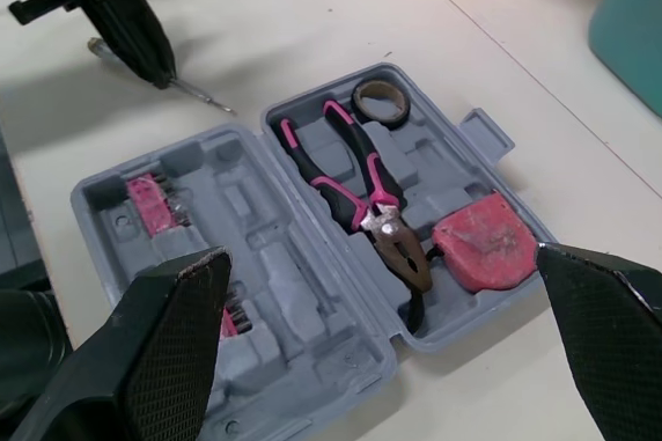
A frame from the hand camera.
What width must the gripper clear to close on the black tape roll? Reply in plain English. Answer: Something like 4.4 centimetres.
